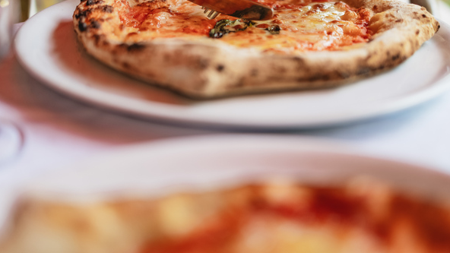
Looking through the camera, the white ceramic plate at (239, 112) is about 15.0 in away.
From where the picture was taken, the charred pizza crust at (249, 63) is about 16.1 in away.
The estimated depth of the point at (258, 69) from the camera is 16.0 in.
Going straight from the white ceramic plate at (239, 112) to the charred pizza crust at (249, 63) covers 1.6 in.
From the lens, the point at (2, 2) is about 13.9 in away.
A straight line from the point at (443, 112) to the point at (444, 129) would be 0.8 in long.
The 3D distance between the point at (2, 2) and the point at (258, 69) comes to 6.0 in.
